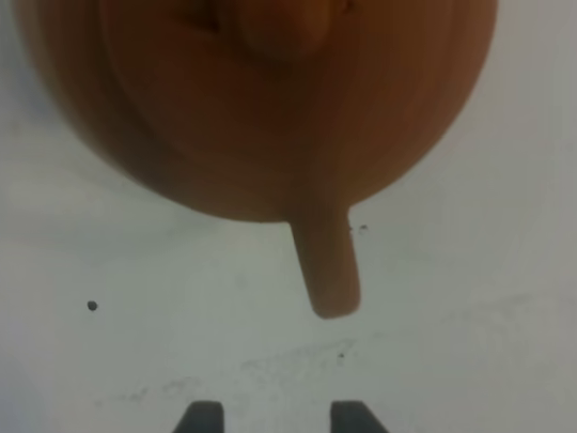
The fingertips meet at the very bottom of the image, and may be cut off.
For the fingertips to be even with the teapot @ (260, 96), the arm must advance 0.6 cm.
